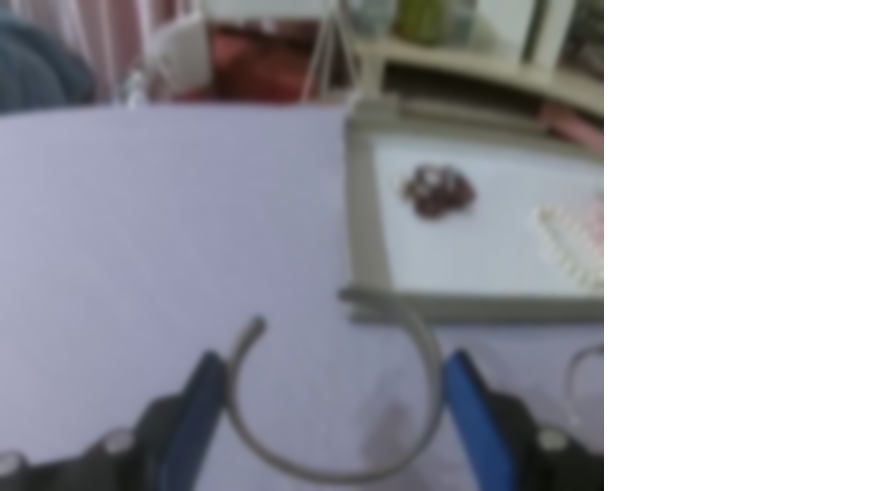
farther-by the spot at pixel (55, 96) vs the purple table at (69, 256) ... 0.610 metres
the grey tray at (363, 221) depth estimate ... 0.265 metres
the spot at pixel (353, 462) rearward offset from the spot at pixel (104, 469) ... 0.091 metres
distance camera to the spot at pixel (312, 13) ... 0.556 metres
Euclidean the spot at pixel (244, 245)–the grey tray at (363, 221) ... 0.078 metres
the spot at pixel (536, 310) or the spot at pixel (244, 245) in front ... The spot at pixel (536, 310)
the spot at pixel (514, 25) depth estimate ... 0.623 metres
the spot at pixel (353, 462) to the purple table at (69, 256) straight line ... 0.213 metres
